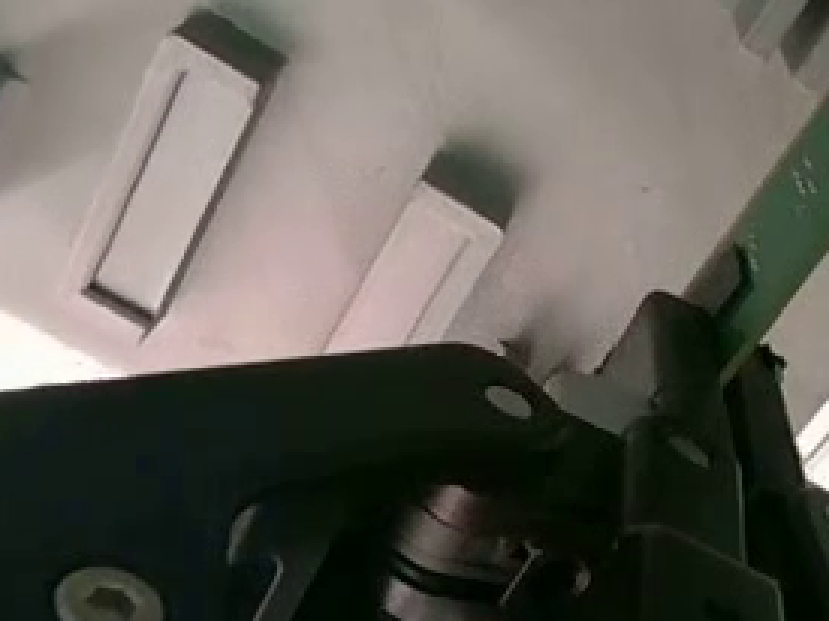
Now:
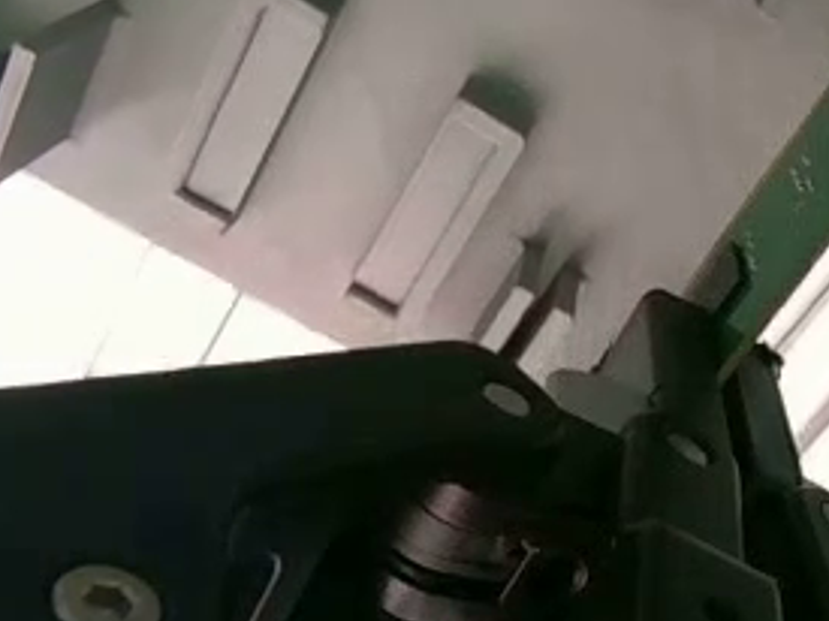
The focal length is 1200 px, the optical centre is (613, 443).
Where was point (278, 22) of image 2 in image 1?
[201, 90]
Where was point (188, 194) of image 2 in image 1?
[98, 293]
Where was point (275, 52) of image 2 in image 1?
[198, 127]
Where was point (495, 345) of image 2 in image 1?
hidden
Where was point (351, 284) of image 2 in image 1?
hidden
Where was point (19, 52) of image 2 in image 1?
out of view
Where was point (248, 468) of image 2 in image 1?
on the gripper
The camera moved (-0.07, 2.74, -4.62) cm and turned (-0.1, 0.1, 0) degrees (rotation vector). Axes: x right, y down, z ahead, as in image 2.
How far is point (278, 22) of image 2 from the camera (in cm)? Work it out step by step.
Same point in image 1: (201, 90)
Lens distortion: small
Corrected for the turn = (201, 90) rotated by (0.1, -0.1, 0) degrees = (198, 88)
Parallax in x = 198 - 278 = -80 px
Pixels from centre = 198 - 613 = -415 px
Depth = (focal length × move right - pixels from centre × move ahead) / parallax = (1200 × (-0.07) - (-415) × (-4.62)) / (-80) = (-84 - 1917.3) / (-80) = -2001.3 / (-80) = 25.0 cm
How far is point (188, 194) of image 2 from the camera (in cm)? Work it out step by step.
Same point in image 1: (98, 293)
Lens distortion: small
Corrected for the turn = (98, 293) rotated by (0.1, -0.1, 0) degrees = (95, 291)
Parallax in y = 291 - 194 = 97 px
Pixels from centre = 291 - 443 = -152 px
Depth = (focal length × move down - pixels from centre × move ahead) / parallax = (1200 × 2.74 - (-152) × (-4.62)) / 97 = (3288 - 702.24) / 97 = 2585.76 / 97 = 26.7 cm
